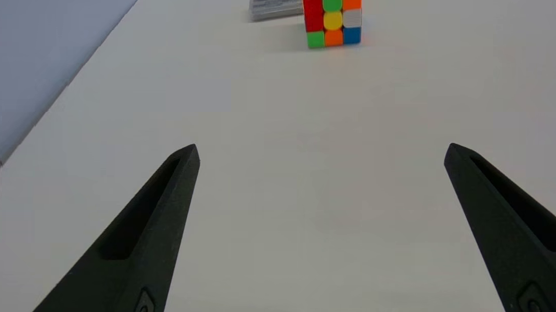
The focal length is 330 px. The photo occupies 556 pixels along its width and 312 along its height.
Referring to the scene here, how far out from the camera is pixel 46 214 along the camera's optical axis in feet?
0.89

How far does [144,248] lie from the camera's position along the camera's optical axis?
0.08m

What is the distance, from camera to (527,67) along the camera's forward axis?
27.9 cm

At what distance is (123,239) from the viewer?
0.08m

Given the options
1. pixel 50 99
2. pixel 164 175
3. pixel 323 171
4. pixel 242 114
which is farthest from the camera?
pixel 50 99

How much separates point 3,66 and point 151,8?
20.7cm

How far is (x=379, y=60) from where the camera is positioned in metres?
0.32

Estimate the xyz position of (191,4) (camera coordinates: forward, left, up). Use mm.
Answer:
(469, 119, 208)

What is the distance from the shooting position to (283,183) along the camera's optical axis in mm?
249

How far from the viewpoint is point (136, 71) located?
0.38 metres

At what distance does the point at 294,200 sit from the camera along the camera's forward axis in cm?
23.7

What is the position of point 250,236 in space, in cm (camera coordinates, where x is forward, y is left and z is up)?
(22.6, 1.8, -5.5)

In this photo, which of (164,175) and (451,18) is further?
(451,18)

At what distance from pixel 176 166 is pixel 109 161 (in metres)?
0.22

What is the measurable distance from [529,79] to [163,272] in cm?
32.2

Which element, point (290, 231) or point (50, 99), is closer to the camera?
point (290, 231)

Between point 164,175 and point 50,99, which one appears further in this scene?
point 50,99

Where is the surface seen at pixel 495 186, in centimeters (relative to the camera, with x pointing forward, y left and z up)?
(9.0, -6.3, -0.9)

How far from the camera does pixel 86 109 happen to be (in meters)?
0.35

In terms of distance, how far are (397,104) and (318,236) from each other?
13.8 cm

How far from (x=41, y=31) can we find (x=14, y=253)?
9.41 inches

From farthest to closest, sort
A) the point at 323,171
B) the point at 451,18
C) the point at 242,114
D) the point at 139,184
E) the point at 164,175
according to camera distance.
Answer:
the point at 451,18
the point at 242,114
the point at 139,184
the point at 323,171
the point at 164,175

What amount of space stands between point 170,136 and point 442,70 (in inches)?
10.06
